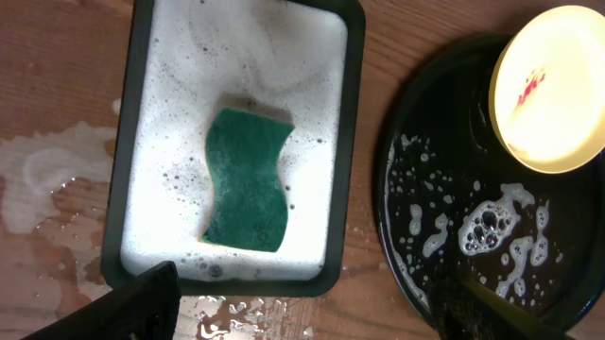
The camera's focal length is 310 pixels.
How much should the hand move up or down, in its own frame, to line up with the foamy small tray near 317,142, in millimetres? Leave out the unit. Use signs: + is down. 33
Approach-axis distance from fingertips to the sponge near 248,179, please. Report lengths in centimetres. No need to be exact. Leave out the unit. 16
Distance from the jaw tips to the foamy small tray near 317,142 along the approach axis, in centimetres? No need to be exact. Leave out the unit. 20
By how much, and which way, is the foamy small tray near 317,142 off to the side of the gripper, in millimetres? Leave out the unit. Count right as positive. 12
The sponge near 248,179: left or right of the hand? left
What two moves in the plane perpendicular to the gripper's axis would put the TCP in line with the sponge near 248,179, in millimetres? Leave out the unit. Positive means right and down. (-47, 49)
